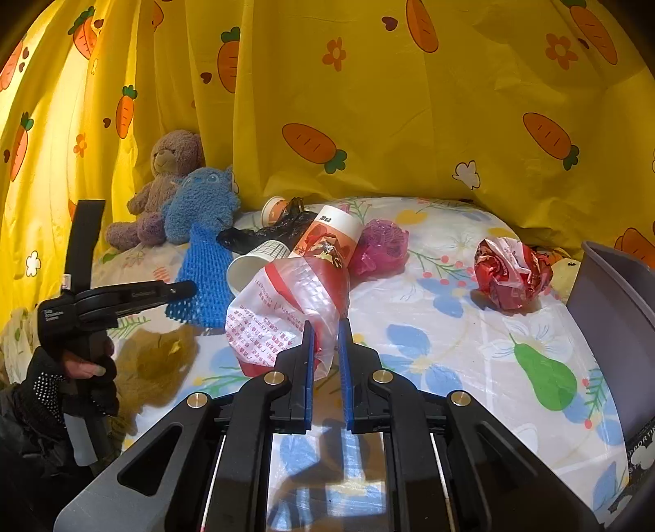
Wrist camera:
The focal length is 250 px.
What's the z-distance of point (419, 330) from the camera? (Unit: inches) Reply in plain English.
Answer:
The depth is 9.1 inches.
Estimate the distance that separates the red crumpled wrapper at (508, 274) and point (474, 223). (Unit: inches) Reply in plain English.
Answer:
Roughly 8.2 inches.
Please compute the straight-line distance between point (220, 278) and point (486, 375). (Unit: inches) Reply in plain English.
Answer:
About 11.8 inches apart.
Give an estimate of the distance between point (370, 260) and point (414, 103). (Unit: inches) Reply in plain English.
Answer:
Roughly 12.0 inches.
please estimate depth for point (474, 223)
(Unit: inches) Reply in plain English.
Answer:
15.1 inches from the camera.
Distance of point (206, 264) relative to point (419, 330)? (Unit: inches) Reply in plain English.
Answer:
The distance is about 10.0 inches.
